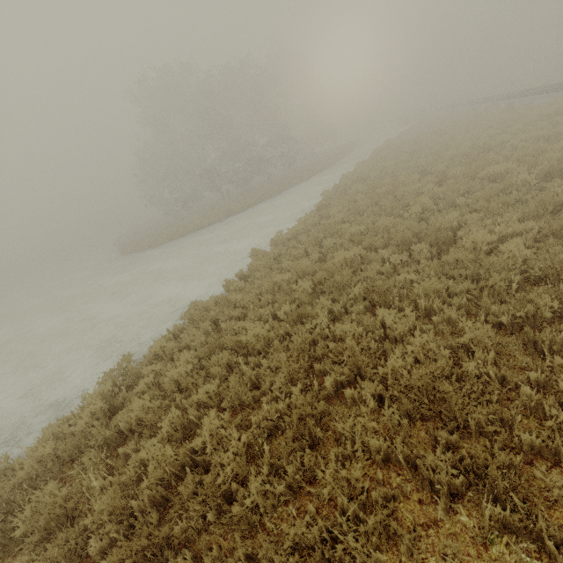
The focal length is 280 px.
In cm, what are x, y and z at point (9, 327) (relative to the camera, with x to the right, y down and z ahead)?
(-1847, 313, 1909)

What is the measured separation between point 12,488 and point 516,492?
7474mm

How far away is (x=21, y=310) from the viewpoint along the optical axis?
23.1 m

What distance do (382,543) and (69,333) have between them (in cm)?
1564

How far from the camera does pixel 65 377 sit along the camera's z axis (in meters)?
9.40

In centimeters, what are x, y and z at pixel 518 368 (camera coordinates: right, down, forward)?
(331, 121, 393)

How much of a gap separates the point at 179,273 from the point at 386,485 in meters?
15.2

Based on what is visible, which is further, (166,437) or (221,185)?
(221,185)

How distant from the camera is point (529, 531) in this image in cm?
243

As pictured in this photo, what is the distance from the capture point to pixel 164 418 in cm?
504

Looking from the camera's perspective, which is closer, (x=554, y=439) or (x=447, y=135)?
(x=554, y=439)

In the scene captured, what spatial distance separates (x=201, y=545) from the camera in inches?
123

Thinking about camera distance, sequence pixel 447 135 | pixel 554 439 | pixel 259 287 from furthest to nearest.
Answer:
pixel 447 135, pixel 259 287, pixel 554 439

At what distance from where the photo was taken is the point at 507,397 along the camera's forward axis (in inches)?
144

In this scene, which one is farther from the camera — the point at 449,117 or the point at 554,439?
the point at 449,117

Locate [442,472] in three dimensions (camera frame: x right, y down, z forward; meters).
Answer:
(1.60, 1.90, 2.80)

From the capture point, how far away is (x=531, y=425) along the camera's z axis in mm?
3275

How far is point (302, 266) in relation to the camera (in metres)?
8.38

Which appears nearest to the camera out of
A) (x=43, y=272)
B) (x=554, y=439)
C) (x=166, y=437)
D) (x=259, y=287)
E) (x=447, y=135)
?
(x=554, y=439)

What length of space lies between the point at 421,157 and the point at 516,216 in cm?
1193

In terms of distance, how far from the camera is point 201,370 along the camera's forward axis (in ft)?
20.1
